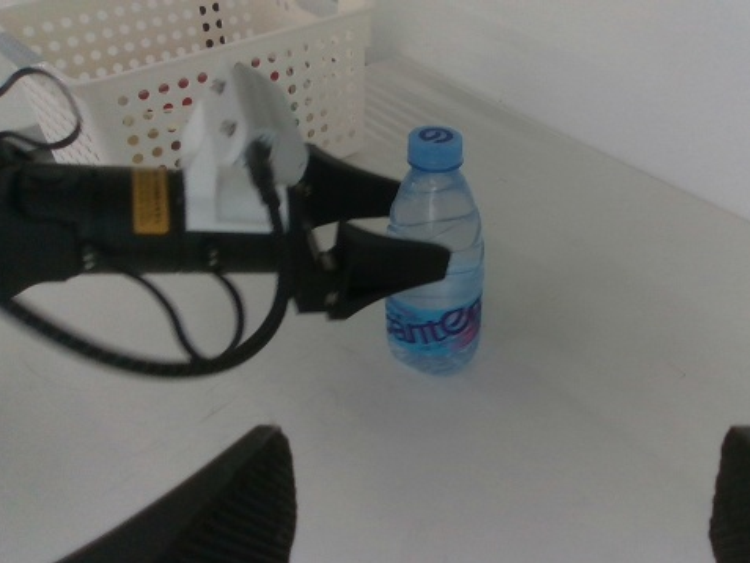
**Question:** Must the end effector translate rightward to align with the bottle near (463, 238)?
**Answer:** no

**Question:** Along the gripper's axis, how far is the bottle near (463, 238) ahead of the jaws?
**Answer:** Along the gripper's pointing direction, the bottle near (463, 238) lies ahead of the fingertips by 297 millimeters.

